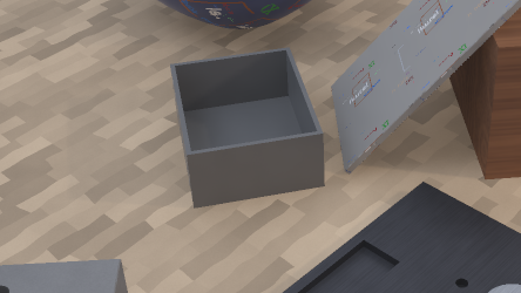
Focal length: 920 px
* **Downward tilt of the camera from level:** 38 deg
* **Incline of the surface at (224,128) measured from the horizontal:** 0 deg
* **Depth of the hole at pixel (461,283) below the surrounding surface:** 4 millimetres
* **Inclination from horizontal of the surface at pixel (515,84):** 90 deg
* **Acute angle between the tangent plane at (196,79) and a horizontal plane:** 90 deg
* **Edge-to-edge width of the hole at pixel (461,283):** 6 millimetres
